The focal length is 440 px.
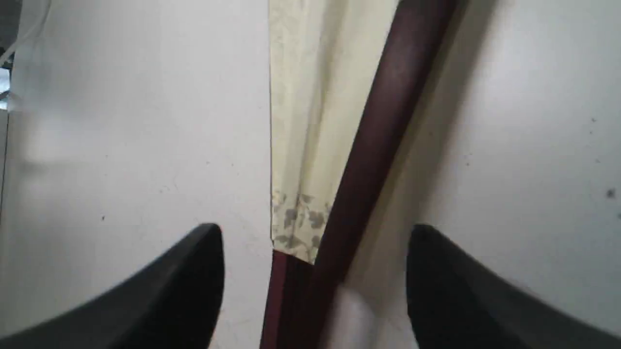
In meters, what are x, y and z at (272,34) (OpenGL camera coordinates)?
(-0.022, 0.060, -0.229)

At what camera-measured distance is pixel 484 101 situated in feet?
0.471

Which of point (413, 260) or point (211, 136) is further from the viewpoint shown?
point (211, 136)

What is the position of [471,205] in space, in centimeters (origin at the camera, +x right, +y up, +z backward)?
(5.1, -1.8, -14.3)

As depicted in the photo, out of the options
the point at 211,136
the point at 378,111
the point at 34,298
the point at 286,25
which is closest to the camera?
the point at 378,111

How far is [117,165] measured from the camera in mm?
364

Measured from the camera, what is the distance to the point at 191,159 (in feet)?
0.912

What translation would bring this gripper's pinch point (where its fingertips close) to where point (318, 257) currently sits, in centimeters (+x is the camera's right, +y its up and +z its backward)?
(0.1, -1.0, -4.1)

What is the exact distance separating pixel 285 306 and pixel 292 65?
0.350 ft

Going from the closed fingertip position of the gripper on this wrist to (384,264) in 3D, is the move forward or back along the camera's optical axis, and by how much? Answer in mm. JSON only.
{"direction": "forward", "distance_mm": 43}

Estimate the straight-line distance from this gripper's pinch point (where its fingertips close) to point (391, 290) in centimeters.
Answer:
5.3

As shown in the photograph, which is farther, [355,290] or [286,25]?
[286,25]

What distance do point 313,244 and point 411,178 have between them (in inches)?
1.73

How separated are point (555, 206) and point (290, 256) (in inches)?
3.63

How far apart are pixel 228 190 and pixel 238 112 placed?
4.4 centimetres

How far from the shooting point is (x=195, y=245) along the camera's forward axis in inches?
3.86

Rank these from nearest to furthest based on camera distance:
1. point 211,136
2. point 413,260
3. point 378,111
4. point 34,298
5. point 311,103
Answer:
point 413,260 → point 378,111 → point 311,103 → point 211,136 → point 34,298

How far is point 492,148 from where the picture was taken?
140 millimetres

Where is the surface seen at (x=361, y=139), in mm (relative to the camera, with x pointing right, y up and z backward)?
(17, 3, -158)

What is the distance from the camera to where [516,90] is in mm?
137

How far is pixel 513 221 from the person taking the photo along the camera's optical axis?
5.24 inches

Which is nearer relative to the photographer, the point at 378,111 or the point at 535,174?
the point at 535,174

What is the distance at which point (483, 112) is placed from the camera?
5.64 inches

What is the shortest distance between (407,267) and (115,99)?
34.2 centimetres

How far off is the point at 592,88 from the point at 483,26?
0.130ft

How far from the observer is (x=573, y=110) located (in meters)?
0.125

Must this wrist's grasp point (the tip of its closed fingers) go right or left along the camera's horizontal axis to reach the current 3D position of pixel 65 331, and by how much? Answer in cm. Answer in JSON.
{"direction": "left", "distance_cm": 3.6}
